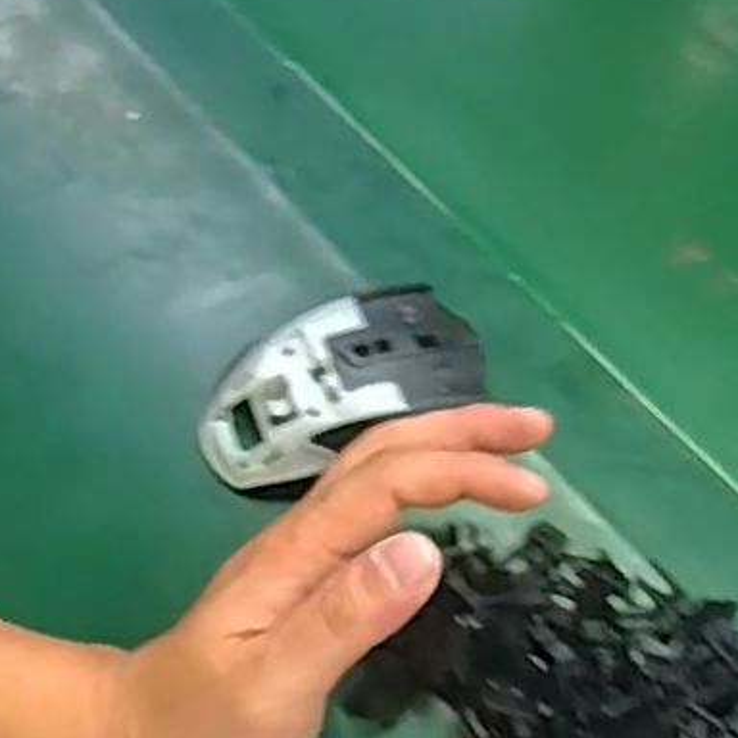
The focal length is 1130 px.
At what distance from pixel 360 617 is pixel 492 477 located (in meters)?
0.061

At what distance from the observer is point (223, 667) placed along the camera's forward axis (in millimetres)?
330

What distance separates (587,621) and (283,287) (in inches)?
7.55

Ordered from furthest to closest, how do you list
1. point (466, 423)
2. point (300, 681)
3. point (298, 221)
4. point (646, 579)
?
point (298, 221)
point (646, 579)
point (466, 423)
point (300, 681)

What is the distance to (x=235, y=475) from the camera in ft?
1.464

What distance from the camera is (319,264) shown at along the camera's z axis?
19.64 inches

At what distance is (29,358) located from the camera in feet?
1.561

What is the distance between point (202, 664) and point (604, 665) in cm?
15.7

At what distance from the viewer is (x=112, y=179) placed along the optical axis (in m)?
0.512

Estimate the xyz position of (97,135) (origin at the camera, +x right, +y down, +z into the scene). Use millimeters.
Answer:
(-127, -109, 525)

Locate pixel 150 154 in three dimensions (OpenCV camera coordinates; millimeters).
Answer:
(-101, -99, 520)

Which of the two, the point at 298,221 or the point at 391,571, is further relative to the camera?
the point at 298,221

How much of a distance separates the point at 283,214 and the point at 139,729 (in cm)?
25.0

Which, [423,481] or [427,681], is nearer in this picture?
[423,481]

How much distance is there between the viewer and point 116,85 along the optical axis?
1.778 ft

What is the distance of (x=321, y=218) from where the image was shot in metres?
0.512

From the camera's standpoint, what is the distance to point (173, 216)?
0.508 m

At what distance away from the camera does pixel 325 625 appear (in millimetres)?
324

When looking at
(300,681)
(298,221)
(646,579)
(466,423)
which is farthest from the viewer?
(298,221)

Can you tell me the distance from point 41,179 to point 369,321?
0.589ft

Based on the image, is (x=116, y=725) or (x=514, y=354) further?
(x=514, y=354)

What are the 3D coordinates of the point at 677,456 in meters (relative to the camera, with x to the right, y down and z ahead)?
(0.123, 0.035, 0.453)

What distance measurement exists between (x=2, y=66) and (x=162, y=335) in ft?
0.572
